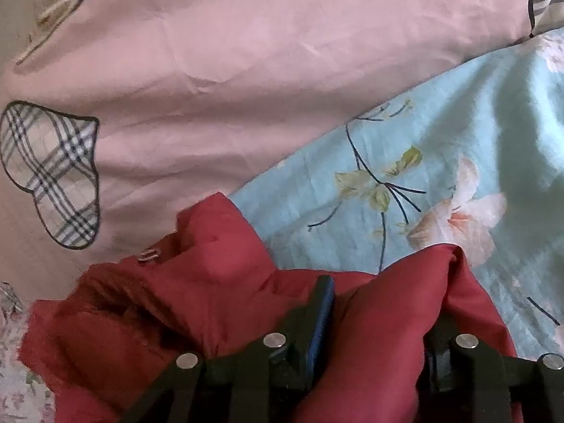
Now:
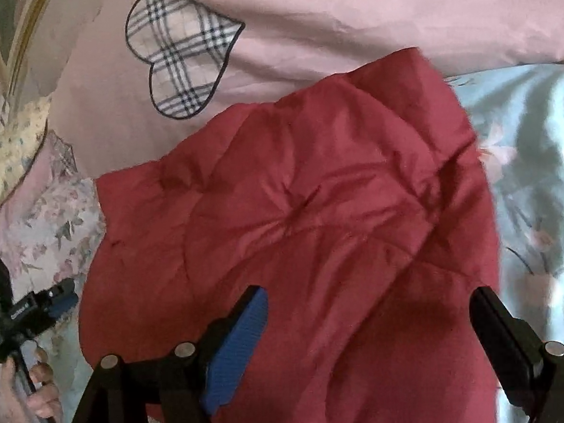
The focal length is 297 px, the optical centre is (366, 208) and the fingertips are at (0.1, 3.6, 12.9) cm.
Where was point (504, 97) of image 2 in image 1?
[463, 115]
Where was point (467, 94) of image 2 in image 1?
[405, 127]
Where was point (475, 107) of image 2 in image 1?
[425, 144]
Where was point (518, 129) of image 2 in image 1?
[497, 161]
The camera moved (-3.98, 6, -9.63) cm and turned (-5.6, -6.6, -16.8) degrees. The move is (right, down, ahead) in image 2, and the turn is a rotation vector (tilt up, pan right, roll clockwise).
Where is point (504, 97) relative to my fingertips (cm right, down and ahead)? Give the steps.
In image 1: (463, 115)
Lens distortion: too large to triangulate
Depth ≈ 27.6 cm
Right of the camera ≈ 14.7 cm
Down from the camera ≈ -11.8 cm
From the fingertips = (right, down, depth) − fingertips = (14.7, -11.8, 27.6) − (0.1, 3.6, 12.9) = (14.6, -15.4, 14.7) cm
Between the fingers? no
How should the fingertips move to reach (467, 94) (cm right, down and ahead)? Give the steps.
In image 1: (405, 127)
Lens distortion: too large to triangulate
Depth ≈ 29.9 cm
Right of the camera ≈ 11.2 cm
Down from the camera ≈ -12.7 cm
From the fingertips = (right, down, depth) − fingertips = (11.2, -12.7, 29.9) − (0.1, 3.6, 12.9) = (11.1, -16.3, 17.0) cm
Between the fingers? no
